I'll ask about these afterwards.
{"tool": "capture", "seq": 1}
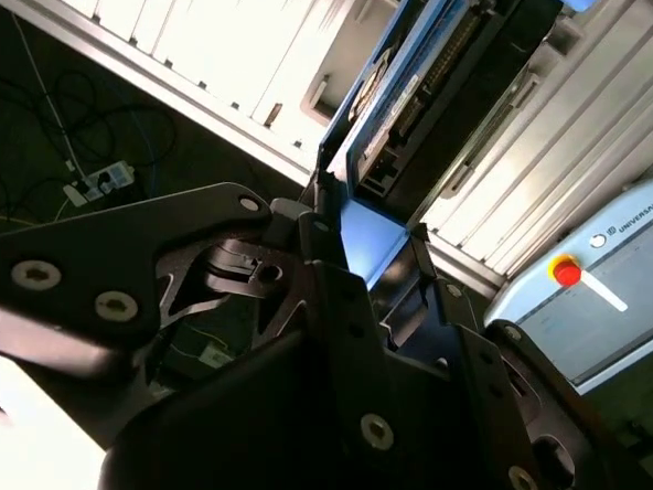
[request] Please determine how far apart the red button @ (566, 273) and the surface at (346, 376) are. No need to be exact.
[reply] about 51 cm
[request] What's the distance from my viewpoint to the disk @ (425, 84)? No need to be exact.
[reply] about 12 cm
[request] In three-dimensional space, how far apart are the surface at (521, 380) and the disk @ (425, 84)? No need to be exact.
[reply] about 8 cm
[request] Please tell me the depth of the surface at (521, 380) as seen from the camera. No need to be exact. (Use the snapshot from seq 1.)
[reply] about 11 cm
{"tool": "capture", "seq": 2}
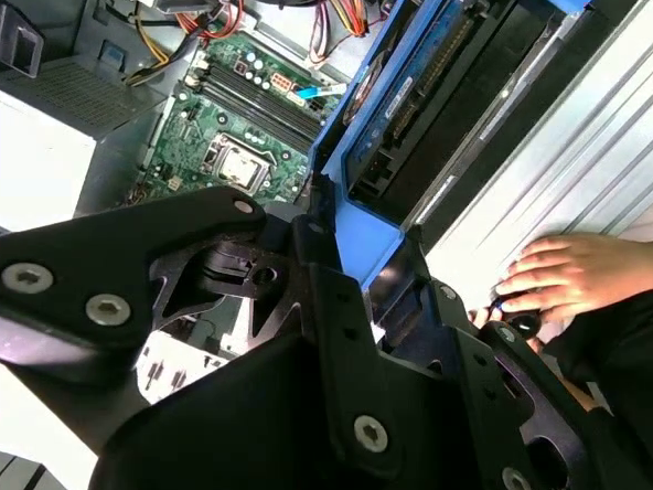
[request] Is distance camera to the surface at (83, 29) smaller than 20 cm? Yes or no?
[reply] no
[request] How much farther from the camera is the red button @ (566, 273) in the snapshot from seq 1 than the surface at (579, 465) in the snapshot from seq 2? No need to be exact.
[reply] 41 cm
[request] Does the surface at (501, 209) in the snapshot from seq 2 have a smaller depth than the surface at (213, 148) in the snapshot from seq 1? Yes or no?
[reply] yes
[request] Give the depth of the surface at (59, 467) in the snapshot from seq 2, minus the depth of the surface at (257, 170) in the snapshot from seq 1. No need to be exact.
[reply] -129 cm
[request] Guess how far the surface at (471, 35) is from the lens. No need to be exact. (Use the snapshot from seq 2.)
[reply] about 13 cm
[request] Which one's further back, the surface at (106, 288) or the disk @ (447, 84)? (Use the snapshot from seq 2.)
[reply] the disk @ (447, 84)
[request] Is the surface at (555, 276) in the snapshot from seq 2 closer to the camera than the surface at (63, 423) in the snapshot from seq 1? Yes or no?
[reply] no
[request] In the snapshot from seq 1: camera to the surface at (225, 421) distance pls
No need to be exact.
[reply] about 6 cm
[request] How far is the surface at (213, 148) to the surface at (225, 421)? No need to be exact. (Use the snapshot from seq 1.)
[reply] about 135 cm
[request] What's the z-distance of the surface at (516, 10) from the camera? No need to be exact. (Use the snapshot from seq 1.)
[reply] about 11 cm
